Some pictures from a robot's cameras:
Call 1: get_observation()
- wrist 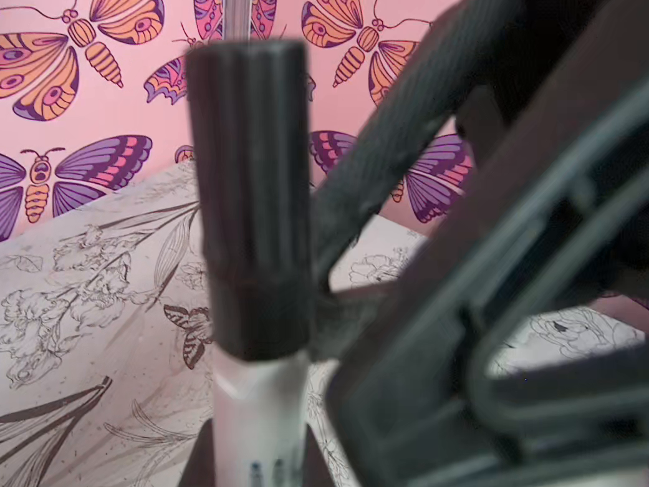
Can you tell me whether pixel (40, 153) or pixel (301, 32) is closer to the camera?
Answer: pixel (40, 153)
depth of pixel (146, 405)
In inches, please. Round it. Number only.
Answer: 15
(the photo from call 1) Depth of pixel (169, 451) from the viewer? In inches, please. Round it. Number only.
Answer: 14
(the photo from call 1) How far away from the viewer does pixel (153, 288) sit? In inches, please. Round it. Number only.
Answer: 19
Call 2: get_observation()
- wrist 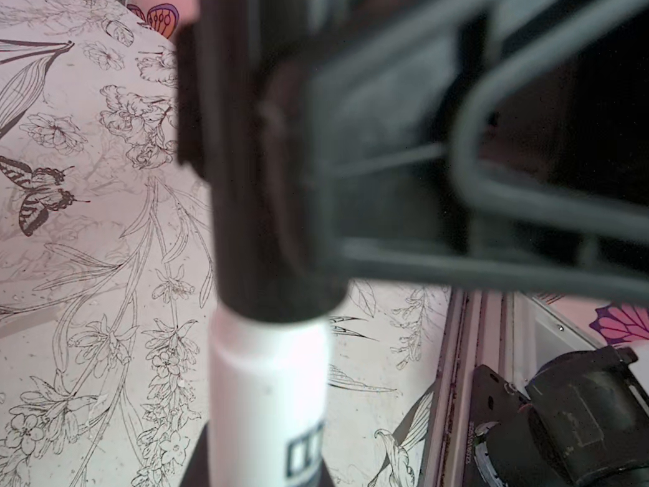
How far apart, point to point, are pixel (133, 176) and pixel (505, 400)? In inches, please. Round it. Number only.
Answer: 18
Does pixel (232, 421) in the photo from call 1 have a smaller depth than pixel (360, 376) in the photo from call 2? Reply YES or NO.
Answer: YES.
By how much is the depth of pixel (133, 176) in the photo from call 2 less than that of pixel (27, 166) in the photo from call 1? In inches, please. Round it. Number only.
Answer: 4
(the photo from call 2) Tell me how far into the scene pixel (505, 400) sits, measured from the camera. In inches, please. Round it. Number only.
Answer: 19
